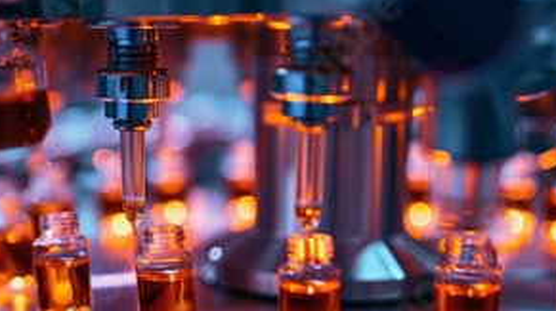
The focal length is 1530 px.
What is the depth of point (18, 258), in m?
0.65
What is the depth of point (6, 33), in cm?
54.7
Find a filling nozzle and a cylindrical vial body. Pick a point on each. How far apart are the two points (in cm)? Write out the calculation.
Filling nozzle: at (132, 102), depth ≈ 52.5 cm
Cylindrical vial body: at (467, 296), depth ≈ 53.5 cm
Gap across the image ≈ 13.5 cm
Depth gap = 53.5 - 52.5 = 1.0 cm
Total distance = sqrt(gap across the image^2 + depth gap^2) = sqrt(13.5^2 + 1.0^2) = 13.5 cm
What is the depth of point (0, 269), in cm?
64.5
